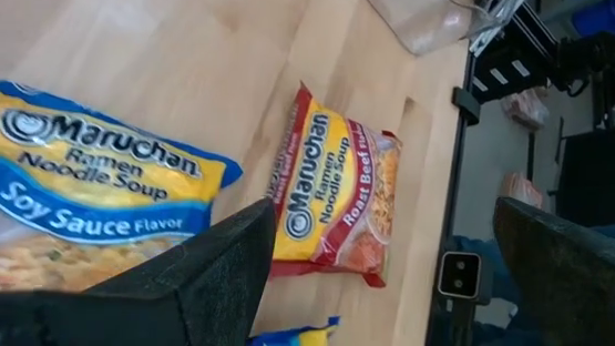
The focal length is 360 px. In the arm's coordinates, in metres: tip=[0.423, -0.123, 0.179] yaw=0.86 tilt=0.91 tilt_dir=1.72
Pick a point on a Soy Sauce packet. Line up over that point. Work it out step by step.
Soy Sauce packet: at (93, 187)
Spot straight below the gripper: (200, 238)
Gap right in the image ~ -0.066 m
Gap up in the image ~ 0.022 m
Image right, in the arm's axes = (cos(yaw), sin(yaw)) = (cos(0.86), sin(0.86)) = (0.652, 0.758)
Image up, in the arm's axes = (-sin(yaw), cos(yaw)) = (-0.758, 0.652)
Move = gap right * image right + gap up * image up = -0.066 * (0.652, 0.758) + 0.022 * (-0.758, 0.652) = (-0.060, -0.036) m
Target = tip + move = (0.423, -0.123) + (-0.060, -0.036) = (0.363, -0.159) m
Distance to move = sqrt((-0.060)**2 + (-0.036)**2) = 0.070 m
Lined up to begin with (within 0.02 m)? 0.070 >= 0.02, so no
